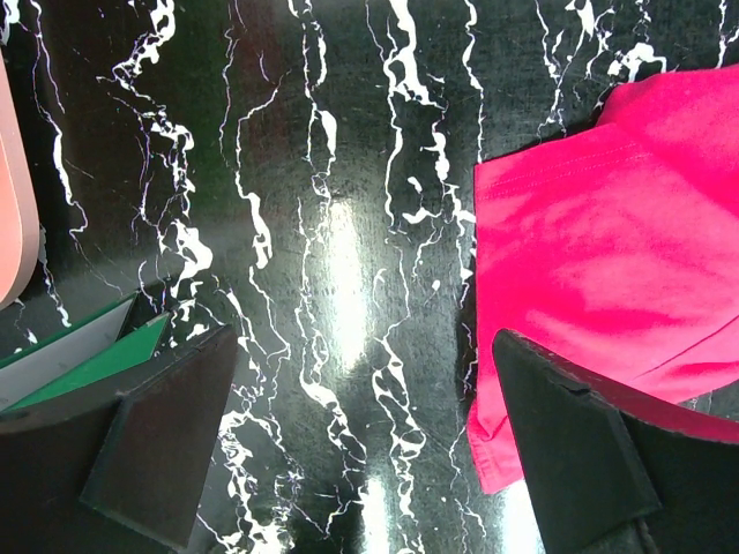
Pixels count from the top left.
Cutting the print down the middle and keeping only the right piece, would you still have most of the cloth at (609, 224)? Yes.
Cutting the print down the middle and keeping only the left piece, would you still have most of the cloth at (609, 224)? No.
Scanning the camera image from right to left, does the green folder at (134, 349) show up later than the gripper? Yes.
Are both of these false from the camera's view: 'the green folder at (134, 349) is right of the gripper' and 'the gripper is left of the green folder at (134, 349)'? Yes.
